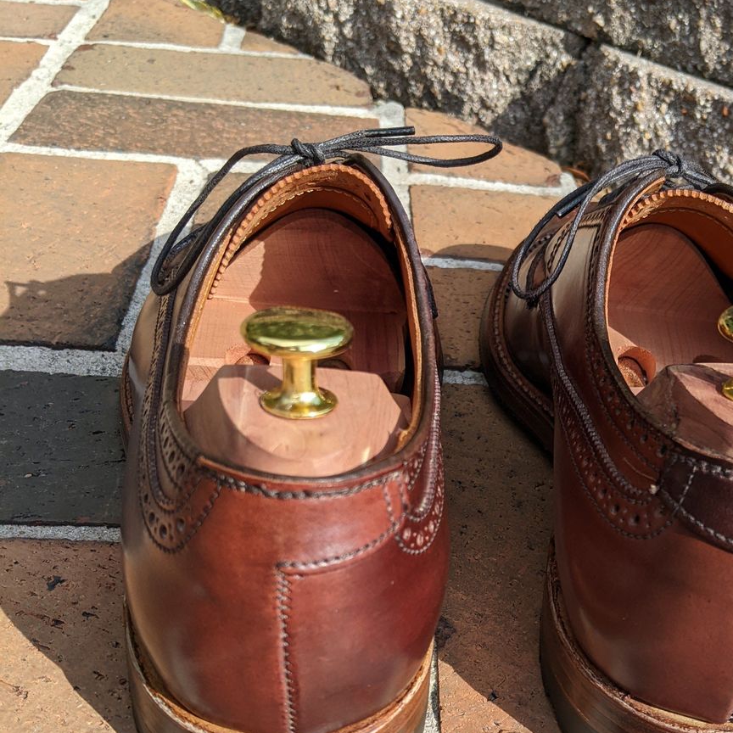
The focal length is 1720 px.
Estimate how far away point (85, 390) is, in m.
0.563
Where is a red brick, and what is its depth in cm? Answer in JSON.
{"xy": [493, 586], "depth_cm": 51.5}
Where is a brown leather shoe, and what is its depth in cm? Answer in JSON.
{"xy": [285, 487], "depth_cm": 38.7}
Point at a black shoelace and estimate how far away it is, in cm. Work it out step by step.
Position in the image: (293, 159)
Endpoints: (160, 251), (497, 137)
Span in the image = sqrt((497 - 160)**2 + (251 - 137)**2) = 356 px
Actual span ~ 10.4 cm
Depth = focal length * actual span / span in the image = 1720 * 10.4 / 356 = 50.2 cm
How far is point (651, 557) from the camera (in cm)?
42.5
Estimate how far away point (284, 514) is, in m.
0.389
